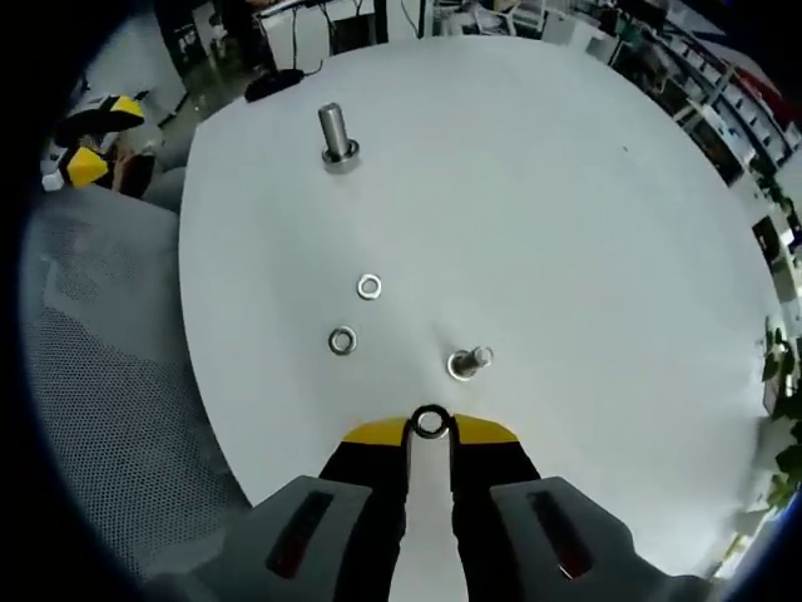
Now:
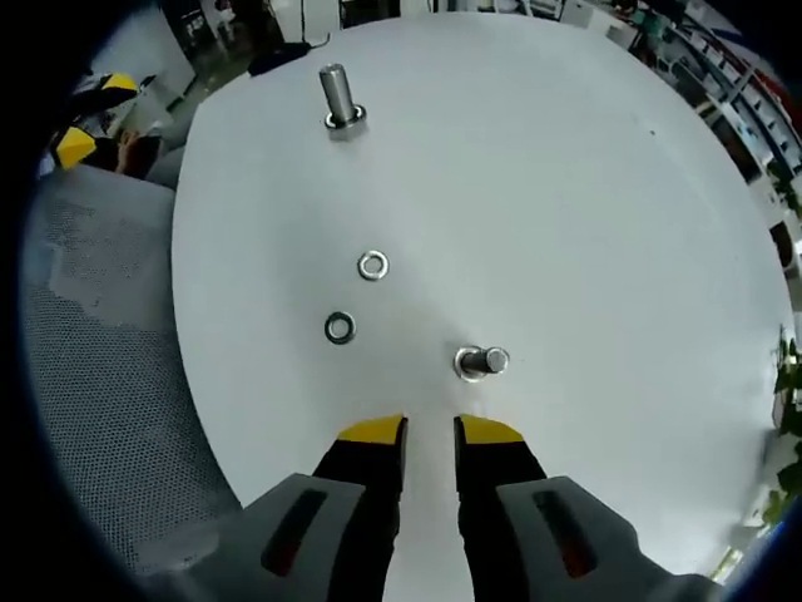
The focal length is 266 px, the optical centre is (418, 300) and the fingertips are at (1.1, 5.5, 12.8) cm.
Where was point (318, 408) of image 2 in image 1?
[321, 415]
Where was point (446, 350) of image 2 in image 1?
[440, 356]
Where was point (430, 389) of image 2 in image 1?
[426, 391]
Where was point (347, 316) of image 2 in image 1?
[348, 330]
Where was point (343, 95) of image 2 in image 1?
[339, 132]
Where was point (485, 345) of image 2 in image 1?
[472, 347]
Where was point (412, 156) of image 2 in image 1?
[401, 187]
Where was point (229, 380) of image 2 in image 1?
[240, 391]
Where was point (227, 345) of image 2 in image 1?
[237, 359]
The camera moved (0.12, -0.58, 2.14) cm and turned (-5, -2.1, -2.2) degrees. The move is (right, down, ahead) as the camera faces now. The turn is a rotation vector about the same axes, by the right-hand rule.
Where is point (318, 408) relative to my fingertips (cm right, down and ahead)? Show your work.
Same point in image 1: (321, 415)
Lens distortion: large, but it mostly cancels out here
Corrected for the turn = (321, 415) rotated by (5, 2.1, 2.2) degrees = (331, 384)
Shift in y = 384 - 408 = -24 px
Pixels from centre = 384 - 300 = 84 px
Depth = (focal length × move down - pixels from centre × move ahead) / shift = (266 × (-0.58) - 84 × 2.14) / (-24) = (-154.28 - 179.76) / (-24) = -334.04 / (-24) = 13.9 cm
Right of the camera ≈ -5.9 cm
Down from the camera ≈ 6.3 cm
Offset = (right, down, depth) - fingertips = (-5.9, 6.3, 13.9) - (1.1, 5.5, 12.8) = (-7.0, 0.8, 1.1) cm
Between the fingers? no
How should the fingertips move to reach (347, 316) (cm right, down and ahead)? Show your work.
Same point in image 1: (348, 330)
Lens distortion: too large to triangulate
Estimated depth ≈ 14.9 cm
Right of the camera = (x - centre x) × depth / focal length = (347 - 418) × 14.9 / 266 = -4.0 cm
Down from the camera = (y - centre y) × depth / focal length = (316 - 300) × 14.9 / 266 = 0.9 cm
Offset = (right, down, depth) - fingertips = (-4.0, 0.9, 14.9) - (1.1, 5.5, 12.8) = (-5.1, -4.6, 2.1) cm
Between the fingers? no
